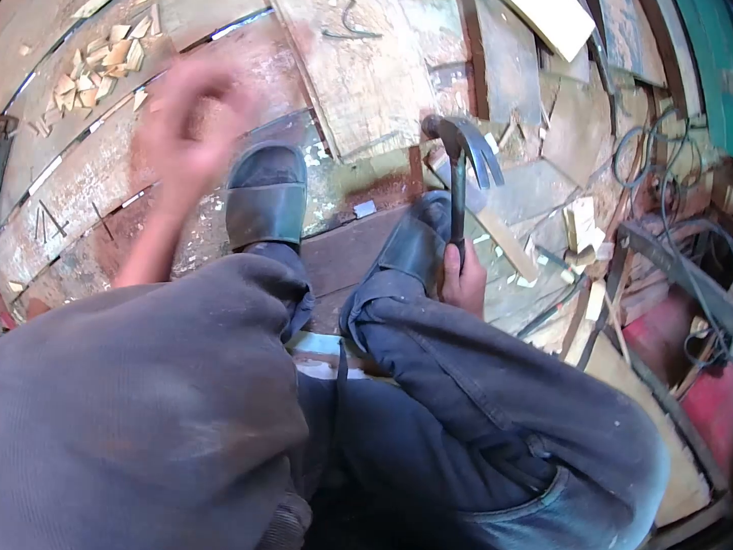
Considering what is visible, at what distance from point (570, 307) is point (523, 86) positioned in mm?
600

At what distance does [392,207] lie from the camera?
0.453 m

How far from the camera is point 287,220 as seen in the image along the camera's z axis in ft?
1.260

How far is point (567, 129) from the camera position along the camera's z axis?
0.419m

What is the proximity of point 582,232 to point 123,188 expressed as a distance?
833 mm

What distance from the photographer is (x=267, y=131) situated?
1.202 ft

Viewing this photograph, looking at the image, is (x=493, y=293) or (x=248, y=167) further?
(x=493, y=293)

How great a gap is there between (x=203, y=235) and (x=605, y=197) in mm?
786

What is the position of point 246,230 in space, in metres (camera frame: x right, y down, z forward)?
(-0.153, -0.057, 0.372)

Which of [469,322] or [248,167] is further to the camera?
[248,167]

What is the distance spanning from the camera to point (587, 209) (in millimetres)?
494

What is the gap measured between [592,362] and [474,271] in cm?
63.7

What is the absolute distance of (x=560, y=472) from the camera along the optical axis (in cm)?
12.2

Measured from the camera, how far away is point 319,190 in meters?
0.421

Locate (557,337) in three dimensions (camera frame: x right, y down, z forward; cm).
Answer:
(54.9, 17.6, 74.9)

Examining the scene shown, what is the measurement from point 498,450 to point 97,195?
0.607m

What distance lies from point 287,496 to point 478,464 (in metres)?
0.159

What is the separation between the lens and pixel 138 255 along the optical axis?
0.219 metres

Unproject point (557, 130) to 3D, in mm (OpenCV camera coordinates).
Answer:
(337, -244, 418)

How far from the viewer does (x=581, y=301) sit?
662mm
